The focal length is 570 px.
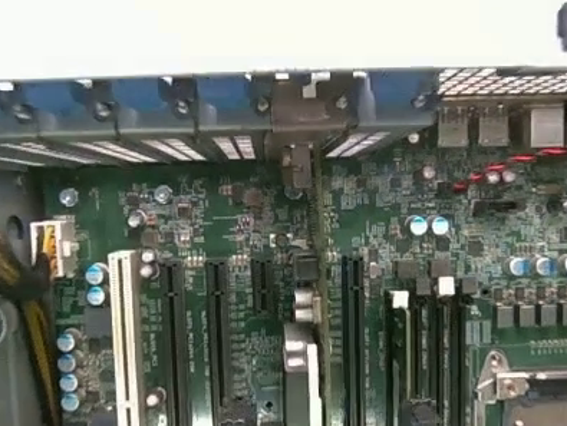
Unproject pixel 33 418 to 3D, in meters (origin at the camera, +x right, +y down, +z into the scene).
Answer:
(-0.110, 0.090, 0.244)

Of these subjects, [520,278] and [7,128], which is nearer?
[7,128]

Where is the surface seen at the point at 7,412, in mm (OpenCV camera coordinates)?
(-110, 80, 222)

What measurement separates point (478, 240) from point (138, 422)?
174 mm

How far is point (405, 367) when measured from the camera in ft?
0.762

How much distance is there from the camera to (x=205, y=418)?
10.09 inches

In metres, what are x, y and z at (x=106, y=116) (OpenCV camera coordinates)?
(-0.045, -0.024, 0.146)

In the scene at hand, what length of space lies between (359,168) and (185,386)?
126mm

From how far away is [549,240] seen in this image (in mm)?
260

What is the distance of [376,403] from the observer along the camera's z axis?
0.258 meters

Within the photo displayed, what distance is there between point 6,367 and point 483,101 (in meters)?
0.219

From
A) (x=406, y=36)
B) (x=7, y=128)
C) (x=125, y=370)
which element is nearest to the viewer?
(x=406, y=36)

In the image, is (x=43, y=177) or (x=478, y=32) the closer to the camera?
(x=478, y=32)

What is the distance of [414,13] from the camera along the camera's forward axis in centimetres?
10.7

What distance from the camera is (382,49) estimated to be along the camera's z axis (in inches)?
4.20

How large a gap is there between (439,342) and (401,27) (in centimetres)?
18.4

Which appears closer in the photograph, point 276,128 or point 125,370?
point 276,128

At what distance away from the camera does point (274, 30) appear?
106mm

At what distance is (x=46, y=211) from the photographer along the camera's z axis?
0.838 ft

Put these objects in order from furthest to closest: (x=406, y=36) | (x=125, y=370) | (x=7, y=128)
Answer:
(x=125, y=370) > (x=7, y=128) > (x=406, y=36)

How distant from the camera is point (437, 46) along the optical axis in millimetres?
107

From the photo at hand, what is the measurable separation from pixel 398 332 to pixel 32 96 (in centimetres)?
17.0

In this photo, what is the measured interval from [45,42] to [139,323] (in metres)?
0.171
